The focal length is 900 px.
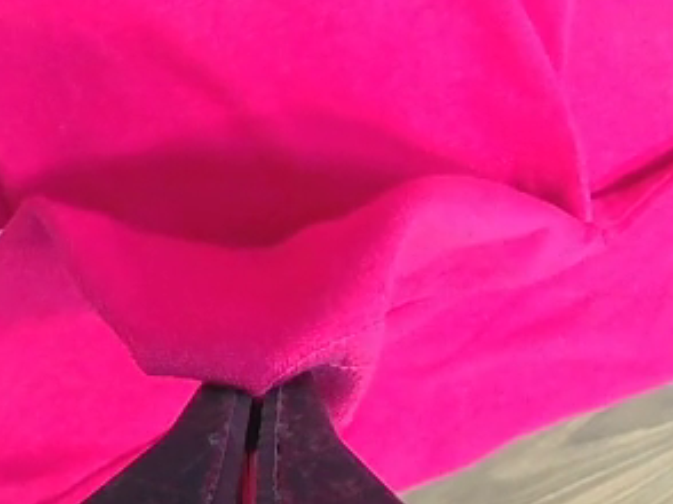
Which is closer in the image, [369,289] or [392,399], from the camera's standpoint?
[369,289]

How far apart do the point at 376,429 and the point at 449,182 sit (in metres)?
0.082

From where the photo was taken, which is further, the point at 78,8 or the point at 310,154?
the point at 310,154

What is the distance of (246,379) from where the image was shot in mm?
126

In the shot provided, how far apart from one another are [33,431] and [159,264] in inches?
2.32

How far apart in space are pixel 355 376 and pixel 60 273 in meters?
0.097

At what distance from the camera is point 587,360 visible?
1.065ft

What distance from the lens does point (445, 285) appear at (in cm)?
27.7

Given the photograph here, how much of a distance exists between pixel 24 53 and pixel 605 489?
292 mm

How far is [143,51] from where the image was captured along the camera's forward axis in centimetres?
21.3

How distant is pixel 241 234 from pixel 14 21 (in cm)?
8.0

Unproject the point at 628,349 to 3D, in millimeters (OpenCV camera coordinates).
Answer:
(107, 36, 333)

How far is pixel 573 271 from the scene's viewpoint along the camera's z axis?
0.309 m

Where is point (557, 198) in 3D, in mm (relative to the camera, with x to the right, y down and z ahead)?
(69, -17, 283)

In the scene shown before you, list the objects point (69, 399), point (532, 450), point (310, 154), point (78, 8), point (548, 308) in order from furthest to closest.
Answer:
point (532, 450) > point (548, 308) > point (310, 154) > point (69, 399) > point (78, 8)

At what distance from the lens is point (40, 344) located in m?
0.216

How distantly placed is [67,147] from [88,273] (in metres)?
0.039

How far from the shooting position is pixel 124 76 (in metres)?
0.213

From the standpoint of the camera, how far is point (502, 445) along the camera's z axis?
0.334 m

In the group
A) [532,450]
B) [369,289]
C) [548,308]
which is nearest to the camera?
[369,289]

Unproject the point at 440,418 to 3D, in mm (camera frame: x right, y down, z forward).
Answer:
(34, 56, 300)

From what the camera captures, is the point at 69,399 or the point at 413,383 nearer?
the point at 69,399

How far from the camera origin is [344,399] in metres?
0.141
